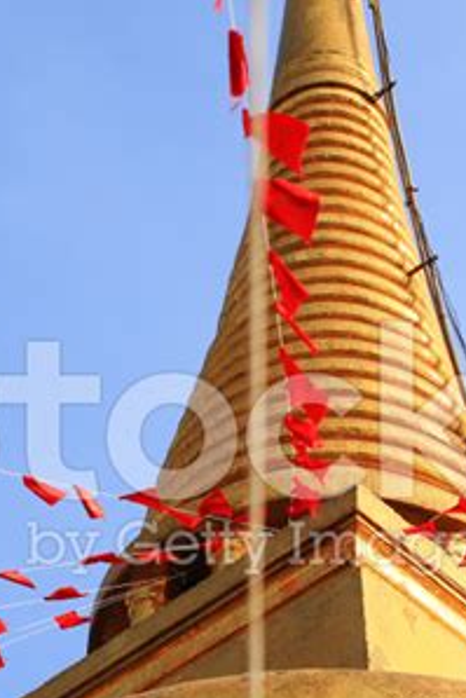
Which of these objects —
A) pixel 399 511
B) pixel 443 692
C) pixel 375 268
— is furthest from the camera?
pixel 375 268

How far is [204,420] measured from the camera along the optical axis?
10635mm

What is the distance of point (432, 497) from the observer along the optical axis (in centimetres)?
967

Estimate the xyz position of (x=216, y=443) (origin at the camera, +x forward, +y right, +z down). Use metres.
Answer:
(10.23, -0.09, 0.50)

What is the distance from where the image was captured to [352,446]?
9.75 metres

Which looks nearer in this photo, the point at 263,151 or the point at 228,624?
the point at 263,151

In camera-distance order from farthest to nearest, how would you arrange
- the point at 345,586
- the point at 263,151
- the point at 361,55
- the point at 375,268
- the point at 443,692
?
1. the point at 361,55
2. the point at 375,268
3. the point at 345,586
4. the point at 443,692
5. the point at 263,151

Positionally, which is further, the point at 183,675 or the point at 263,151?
the point at 183,675

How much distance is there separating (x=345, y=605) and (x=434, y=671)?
18.6 inches

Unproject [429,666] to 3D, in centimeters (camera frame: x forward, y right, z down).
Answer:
(805, 81, 131)

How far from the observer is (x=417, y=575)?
8302 mm

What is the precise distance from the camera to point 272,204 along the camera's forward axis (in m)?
5.82

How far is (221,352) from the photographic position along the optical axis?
36.7 ft

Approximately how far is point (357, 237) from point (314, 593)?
3.68 metres

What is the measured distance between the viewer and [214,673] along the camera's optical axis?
333 inches

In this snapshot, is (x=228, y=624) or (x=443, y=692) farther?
(x=228, y=624)

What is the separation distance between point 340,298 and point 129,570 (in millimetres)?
1980

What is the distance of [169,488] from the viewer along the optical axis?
1027cm

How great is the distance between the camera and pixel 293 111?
12726mm

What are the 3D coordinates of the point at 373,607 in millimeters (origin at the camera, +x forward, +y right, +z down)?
(7924, 572, 1054)

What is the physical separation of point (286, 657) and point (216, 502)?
5.62 ft

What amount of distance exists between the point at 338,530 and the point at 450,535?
167cm

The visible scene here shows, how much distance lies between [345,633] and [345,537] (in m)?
0.45
